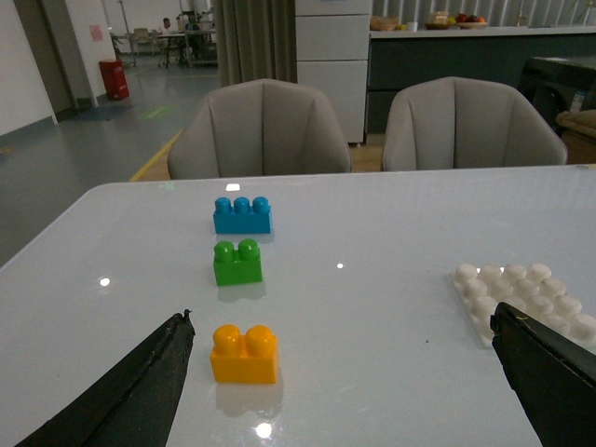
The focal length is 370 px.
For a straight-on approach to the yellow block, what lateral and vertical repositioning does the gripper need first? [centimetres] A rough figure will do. Left 6 centimeters and down 22 centimeters
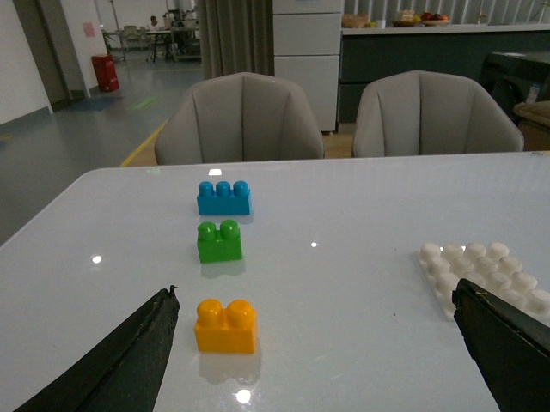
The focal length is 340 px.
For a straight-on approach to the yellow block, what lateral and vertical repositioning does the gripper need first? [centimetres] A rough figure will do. Left 6 centimeters and down 22 centimeters
